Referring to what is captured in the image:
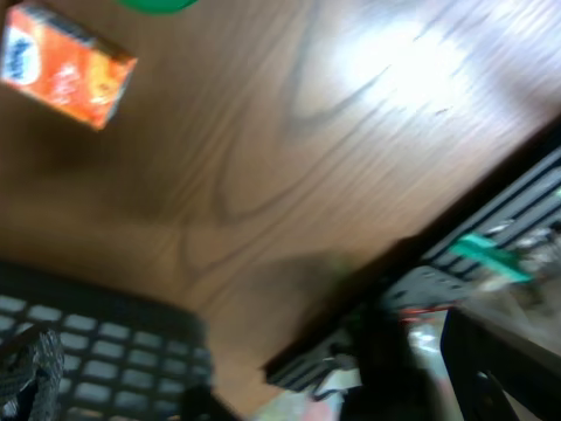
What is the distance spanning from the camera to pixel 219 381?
1.848 feet

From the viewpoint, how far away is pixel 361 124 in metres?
0.295

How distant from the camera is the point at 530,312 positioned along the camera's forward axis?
0.397m

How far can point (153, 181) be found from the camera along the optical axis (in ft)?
1.063

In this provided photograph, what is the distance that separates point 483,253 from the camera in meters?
0.353

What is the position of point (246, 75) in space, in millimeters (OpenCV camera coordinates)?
(-25, -96, 267)

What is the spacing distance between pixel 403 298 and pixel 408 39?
9.88 inches

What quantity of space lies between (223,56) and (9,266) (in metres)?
0.333

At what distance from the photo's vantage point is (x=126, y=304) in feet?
1.366

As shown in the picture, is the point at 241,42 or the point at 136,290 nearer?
the point at 241,42

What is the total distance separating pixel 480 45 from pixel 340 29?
0.306ft

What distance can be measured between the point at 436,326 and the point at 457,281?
6.7cm

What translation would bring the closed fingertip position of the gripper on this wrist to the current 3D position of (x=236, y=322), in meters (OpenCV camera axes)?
(-0.045, 0.102, 0.368)

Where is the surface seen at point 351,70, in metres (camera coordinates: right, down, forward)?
(0.048, -0.097, 0.268)

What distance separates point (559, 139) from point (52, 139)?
39.1 centimetres

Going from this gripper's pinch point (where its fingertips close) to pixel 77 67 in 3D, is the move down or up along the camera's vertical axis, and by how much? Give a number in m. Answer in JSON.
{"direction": "up", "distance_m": 0.126}

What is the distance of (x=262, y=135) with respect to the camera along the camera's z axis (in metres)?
0.298

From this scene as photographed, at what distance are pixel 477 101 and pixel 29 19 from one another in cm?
30.4

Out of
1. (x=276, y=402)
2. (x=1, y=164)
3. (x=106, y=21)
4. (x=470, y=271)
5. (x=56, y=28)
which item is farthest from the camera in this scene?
(x=276, y=402)

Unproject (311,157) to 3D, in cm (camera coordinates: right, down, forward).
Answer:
(2.4, -4.3, 31.3)

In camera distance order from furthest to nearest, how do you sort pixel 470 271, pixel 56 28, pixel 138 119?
1. pixel 470 271
2. pixel 138 119
3. pixel 56 28

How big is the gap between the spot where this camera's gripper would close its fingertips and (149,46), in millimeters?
229

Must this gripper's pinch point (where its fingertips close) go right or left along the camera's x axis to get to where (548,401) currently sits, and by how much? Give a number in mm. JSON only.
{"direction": "right", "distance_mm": 51}

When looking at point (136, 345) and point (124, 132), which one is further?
point (136, 345)

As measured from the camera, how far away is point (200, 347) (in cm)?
41.5

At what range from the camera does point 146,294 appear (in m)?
0.424

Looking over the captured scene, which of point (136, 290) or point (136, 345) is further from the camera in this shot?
point (136, 290)
